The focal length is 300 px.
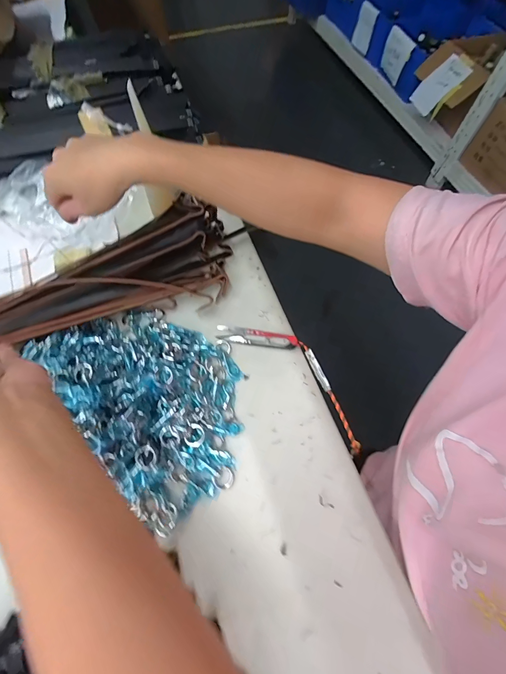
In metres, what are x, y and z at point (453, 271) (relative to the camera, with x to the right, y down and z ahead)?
(0.161, -0.052, 0.241)

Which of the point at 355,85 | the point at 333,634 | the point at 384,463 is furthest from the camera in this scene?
the point at 355,85

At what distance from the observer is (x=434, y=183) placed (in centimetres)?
162.8

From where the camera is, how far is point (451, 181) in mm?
1547

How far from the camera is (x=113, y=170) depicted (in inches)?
11.03

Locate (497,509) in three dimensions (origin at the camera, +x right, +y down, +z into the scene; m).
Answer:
(0.172, 0.121, 0.212)

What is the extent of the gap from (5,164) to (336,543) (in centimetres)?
70.2

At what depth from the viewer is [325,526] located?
0.313 metres

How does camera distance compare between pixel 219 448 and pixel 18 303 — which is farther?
pixel 18 303

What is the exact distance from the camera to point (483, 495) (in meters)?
0.221

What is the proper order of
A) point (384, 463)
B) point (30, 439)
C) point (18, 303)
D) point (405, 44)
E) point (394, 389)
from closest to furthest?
point (30, 439) → point (18, 303) → point (384, 463) → point (394, 389) → point (405, 44)

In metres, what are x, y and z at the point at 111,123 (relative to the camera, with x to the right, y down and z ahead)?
(-0.231, -0.347, 0.490)

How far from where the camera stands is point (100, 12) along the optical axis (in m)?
1.007

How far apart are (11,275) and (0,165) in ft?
0.625

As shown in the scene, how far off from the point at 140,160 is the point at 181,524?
35.9 centimetres

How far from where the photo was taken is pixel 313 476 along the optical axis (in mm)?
329

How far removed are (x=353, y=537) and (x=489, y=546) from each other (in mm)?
141

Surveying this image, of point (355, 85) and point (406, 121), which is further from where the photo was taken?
point (355, 85)

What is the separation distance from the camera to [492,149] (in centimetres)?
129.3

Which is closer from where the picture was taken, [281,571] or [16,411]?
[16,411]

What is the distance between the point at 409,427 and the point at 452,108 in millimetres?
1904

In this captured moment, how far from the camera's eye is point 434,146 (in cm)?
154.3

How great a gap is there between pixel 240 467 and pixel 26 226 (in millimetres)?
468
